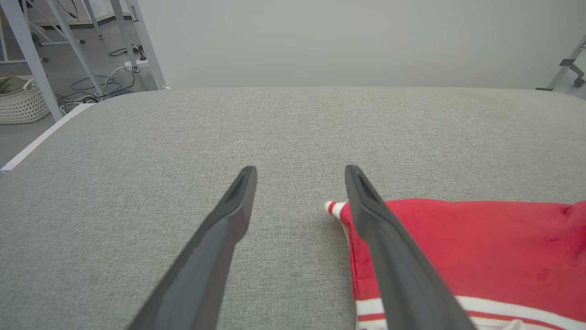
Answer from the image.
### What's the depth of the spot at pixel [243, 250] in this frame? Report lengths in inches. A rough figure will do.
7 in

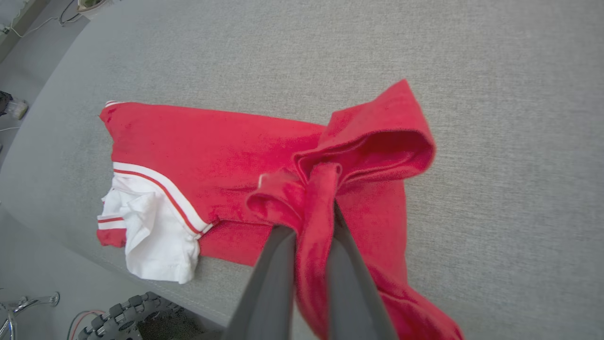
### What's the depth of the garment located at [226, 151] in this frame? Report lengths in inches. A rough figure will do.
8 in

